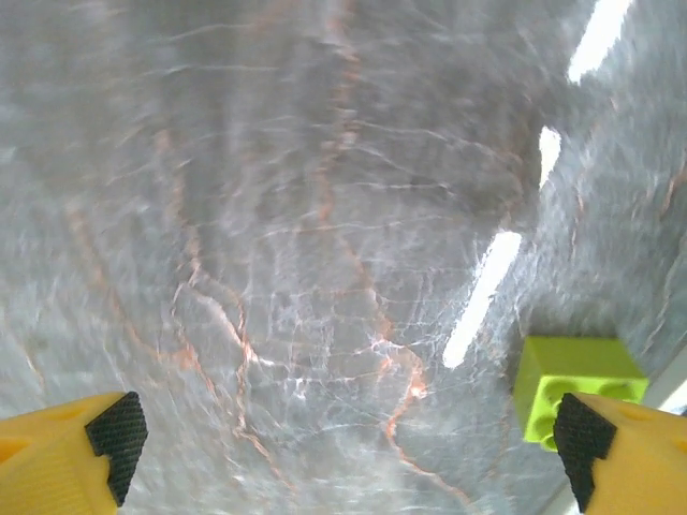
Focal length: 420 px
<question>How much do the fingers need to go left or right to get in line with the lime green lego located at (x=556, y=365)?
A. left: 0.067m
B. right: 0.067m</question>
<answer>B. right: 0.067m</answer>
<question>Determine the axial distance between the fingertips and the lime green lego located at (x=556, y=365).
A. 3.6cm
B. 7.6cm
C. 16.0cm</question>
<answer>A. 3.6cm</answer>
